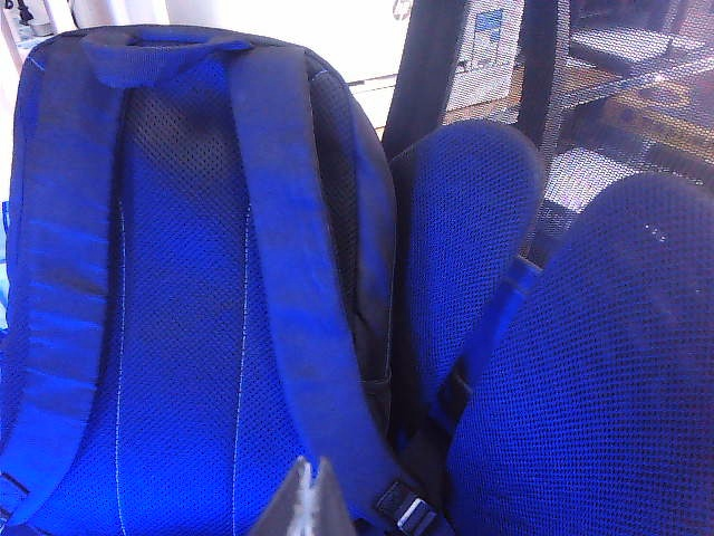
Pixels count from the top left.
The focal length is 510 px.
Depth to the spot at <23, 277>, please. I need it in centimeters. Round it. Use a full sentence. From where the picture was taken, the spot at <23, 277> is about 39 centimetres away.
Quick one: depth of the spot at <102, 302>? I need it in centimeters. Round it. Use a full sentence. The depth of the spot at <102, 302> is 39 centimetres.
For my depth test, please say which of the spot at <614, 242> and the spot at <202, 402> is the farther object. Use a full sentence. In this photo, of the spot at <614, 242> and the spot at <202, 402>, the more distant one is the spot at <202, 402>.
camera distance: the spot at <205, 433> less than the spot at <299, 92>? No
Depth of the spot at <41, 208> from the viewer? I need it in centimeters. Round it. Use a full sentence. Looking through the camera, the spot at <41, 208> is about 38 centimetres away.
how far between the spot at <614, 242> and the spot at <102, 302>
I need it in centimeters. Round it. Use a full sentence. Measured in 3D, the distance from the spot at <614, 242> to the spot at <102, 302> is 36 centimetres.
